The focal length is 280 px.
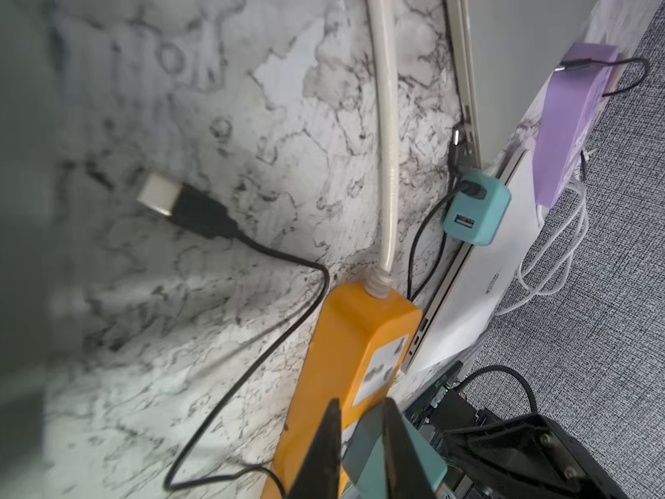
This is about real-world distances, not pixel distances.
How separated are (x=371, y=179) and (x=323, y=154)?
0.095ft

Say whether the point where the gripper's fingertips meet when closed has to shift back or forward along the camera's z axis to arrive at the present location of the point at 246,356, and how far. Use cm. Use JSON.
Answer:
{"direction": "forward", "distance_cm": 1.9}

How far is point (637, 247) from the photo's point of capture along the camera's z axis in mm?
472

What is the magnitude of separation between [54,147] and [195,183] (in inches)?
0.95

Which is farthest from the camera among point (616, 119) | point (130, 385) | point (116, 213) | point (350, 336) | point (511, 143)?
point (616, 119)

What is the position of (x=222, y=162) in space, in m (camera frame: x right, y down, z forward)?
(-0.028, -0.021, 0.075)

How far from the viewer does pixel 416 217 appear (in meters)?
0.16

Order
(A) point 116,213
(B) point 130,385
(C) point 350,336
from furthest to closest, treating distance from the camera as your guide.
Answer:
1. (C) point 350,336
2. (B) point 130,385
3. (A) point 116,213

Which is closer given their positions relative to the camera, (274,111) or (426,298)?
(274,111)

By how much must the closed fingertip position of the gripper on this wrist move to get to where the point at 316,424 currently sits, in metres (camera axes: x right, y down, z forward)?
(-0.015, 0.028, 0.041)

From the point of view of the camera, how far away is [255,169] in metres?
0.08

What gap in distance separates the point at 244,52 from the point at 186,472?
0.474 ft

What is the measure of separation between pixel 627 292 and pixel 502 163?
0.52 m

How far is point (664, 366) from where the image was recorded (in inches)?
17.72

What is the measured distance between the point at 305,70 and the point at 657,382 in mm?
766

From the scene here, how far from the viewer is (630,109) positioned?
47.2 centimetres

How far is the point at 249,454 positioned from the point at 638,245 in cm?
70.2

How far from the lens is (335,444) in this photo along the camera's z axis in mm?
72

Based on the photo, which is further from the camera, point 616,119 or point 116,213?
point 616,119

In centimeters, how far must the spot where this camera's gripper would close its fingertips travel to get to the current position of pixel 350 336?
2.8

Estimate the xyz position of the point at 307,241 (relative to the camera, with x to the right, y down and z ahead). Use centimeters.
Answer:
(-0.9, -0.3, 10.7)

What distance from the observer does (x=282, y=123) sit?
0.08 meters

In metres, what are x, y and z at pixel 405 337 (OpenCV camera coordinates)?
(0.037, 0.042, 0.137)

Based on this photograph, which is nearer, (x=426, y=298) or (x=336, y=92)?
(x=336, y=92)

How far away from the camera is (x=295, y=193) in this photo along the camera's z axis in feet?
0.31

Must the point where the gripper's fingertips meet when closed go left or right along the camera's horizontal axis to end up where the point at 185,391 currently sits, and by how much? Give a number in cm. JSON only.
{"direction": "left", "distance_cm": 5.9}

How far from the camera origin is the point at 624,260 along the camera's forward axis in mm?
485
